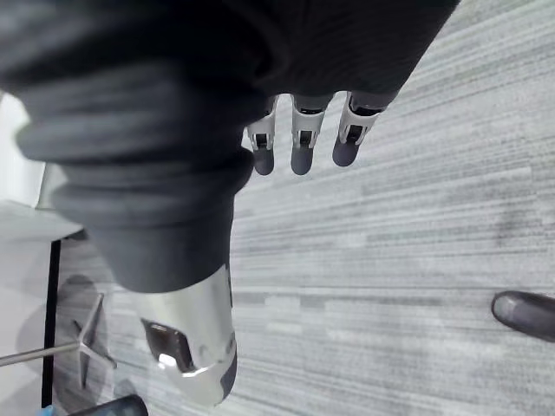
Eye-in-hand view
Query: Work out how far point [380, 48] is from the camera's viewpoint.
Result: 6.6 centimeters
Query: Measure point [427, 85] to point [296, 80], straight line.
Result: 64.5 centimeters
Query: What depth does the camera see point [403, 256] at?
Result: 54.9 centimeters
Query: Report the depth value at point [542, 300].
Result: 41.9 centimeters
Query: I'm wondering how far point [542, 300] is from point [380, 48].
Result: 57.6 centimeters
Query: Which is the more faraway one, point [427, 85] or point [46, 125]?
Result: Point [427, 85]
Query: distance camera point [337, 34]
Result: 5.9 centimeters
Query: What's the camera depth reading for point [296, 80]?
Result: 7.4 centimeters
